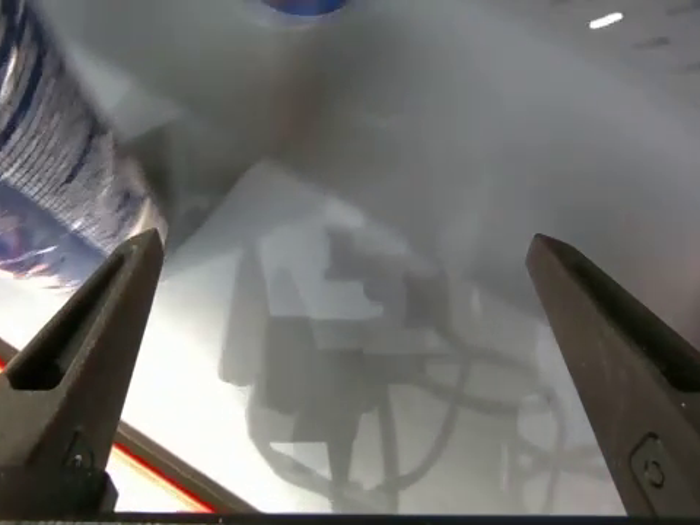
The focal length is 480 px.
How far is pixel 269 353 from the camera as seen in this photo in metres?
0.22

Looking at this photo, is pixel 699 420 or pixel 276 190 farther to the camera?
pixel 276 190

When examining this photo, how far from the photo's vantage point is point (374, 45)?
289mm

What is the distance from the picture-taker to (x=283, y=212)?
24.5 cm

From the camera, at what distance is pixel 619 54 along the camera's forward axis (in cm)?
28.0

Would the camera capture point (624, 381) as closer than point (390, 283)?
Yes

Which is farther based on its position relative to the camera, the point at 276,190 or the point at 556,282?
the point at 276,190

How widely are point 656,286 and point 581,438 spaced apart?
0.319ft

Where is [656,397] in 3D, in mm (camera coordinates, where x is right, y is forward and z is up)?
(49, 80, -22)

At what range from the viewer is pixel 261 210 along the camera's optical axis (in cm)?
24.3

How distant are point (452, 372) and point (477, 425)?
0.086 ft

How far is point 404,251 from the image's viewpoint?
0.823 ft

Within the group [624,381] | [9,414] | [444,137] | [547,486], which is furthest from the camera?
[444,137]

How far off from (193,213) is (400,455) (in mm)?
153

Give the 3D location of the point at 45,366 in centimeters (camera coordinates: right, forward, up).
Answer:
(-5.4, 8.0, -1.8)

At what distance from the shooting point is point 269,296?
23.0 centimetres

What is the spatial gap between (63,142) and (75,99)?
0.01 m

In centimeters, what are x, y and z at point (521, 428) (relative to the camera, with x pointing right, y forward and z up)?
(8.1, 23.2, -7.9)

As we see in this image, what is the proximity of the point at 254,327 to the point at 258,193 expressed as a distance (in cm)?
7.1

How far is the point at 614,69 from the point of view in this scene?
288 millimetres

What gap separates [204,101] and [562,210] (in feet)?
0.68

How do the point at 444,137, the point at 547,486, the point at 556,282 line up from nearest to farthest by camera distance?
1. the point at 556,282
2. the point at 547,486
3. the point at 444,137

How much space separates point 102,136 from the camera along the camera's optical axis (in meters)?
0.14
